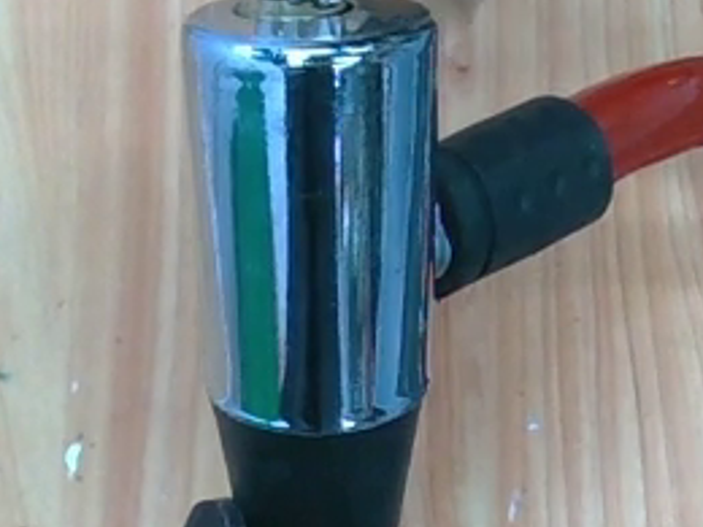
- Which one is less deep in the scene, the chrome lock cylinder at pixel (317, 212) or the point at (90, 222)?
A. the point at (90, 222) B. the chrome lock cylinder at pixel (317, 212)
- B
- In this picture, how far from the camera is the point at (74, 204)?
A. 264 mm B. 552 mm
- A
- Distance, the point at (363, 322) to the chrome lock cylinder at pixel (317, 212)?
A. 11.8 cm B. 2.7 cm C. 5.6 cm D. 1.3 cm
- D
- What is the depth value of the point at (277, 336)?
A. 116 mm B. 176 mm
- A
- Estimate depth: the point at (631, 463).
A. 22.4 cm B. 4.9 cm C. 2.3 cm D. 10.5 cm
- A
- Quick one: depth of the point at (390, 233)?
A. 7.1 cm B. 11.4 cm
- B
